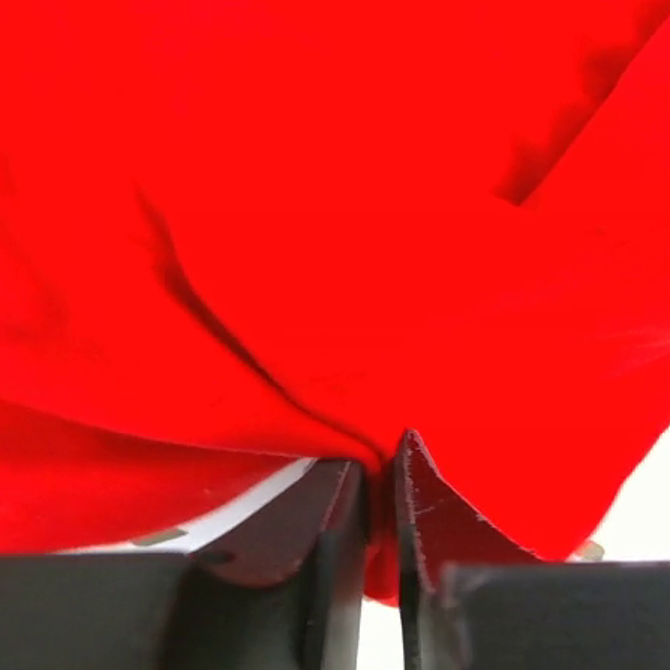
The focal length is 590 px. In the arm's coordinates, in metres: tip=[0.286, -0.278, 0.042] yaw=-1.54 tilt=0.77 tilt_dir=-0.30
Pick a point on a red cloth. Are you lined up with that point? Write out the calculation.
Red cloth: at (486, 213)
Going straight down, the gripper lands at: (381, 437)
Error right in the picture ≈ 0.033 m
Error up in the picture ≈ 0.058 m
Picture right, in the arm's axes = (cos(yaw), sin(yaw)) = (cos(-1.54), sin(-1.54)) = (0.031, -1.000)
Picture up, in the arm's axes = (-sin(yaw), cos(yaw)) = (1.000, 0.031)
Move = error right × picture right + error up × picture up = 0.033 × (0.031, -1.000) + 0.058 × (1.000, 0.031) = (0.059, -0.031) m
Target = tip + move = (0.286, -0.278) + (0.059, -0.031) = (0.345, -0.309) m
Length of the move = √(0.059² + (-0.031)²) = 0.067 m
Lined up (within 0.02 m)? 0.067 ≥ 0.02, so no
